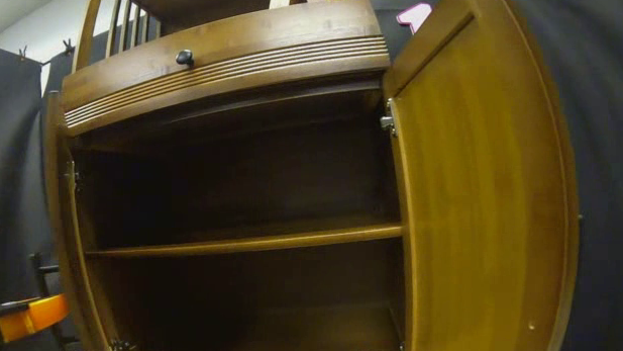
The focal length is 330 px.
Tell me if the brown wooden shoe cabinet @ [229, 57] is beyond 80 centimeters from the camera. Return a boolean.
False
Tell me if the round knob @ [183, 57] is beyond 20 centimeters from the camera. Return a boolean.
True
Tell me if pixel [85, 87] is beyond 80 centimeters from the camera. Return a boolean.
False
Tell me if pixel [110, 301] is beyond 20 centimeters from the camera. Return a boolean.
True
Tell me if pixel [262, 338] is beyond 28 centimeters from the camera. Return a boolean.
True
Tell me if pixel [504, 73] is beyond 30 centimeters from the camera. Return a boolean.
False
